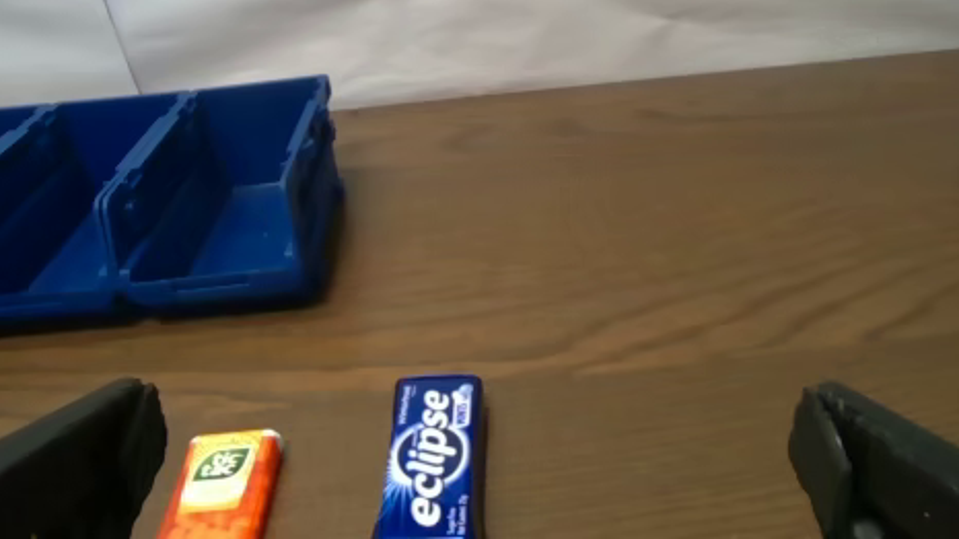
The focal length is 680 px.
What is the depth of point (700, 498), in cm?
26.4
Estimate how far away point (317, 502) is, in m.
0.276
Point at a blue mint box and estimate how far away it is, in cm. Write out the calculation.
Position in the image: (437, 443)
Edges: (387, 455), (484, 458)
Span in pixels = √((484 − 387)² + (458 − 455)²) = 97 px
Real span ≈ 3.8 cm
Distance from the camera = focal length × real span ÷ span in pixels = 680 × 3.8 ÷ 97 = 26.6 cm
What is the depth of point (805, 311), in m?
0.351
